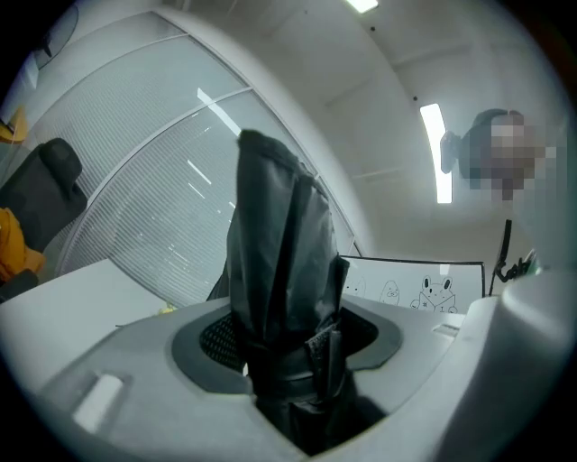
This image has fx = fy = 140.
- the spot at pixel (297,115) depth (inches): 51.4
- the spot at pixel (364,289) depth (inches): 34.1
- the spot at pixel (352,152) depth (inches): 73.6
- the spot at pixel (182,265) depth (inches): 26.7
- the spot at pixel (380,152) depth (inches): 63.8
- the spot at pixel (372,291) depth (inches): 31.9
